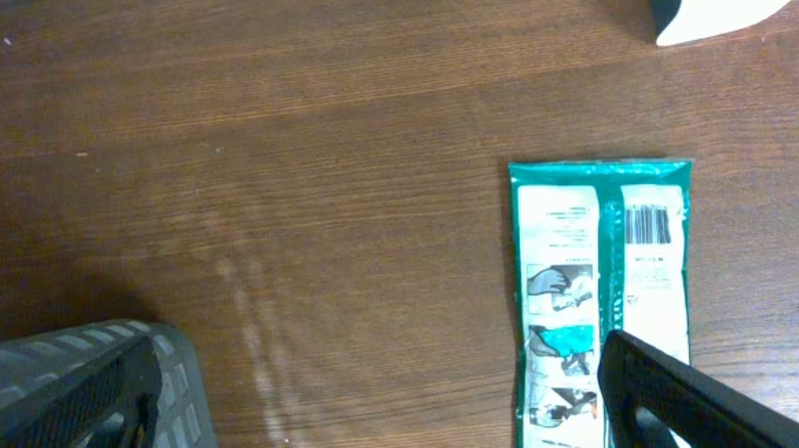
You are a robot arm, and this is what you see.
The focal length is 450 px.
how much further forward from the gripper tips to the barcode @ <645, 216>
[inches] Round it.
9 inches

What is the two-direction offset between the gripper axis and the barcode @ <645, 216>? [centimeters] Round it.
right by 21 centimeters, down by 9 centimeters

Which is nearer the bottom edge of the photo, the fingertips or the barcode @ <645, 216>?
the fingertips

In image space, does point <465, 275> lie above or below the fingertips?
above

